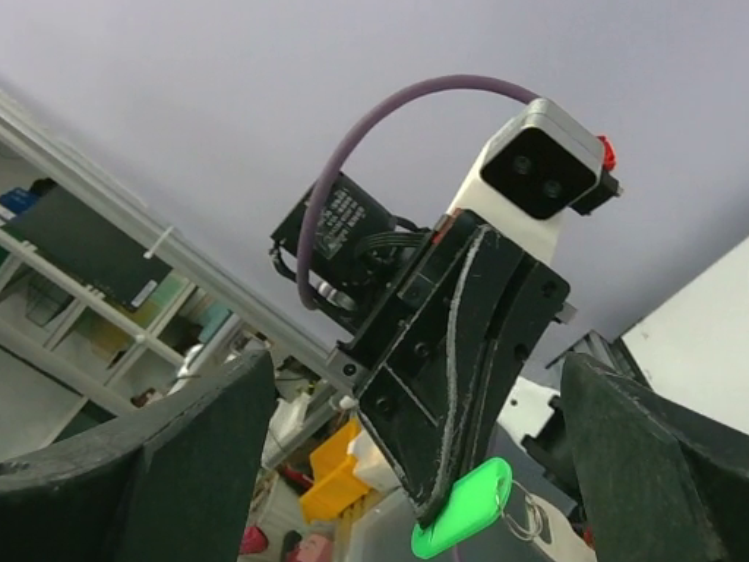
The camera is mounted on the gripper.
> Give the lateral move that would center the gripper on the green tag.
right 1.8 centimetres
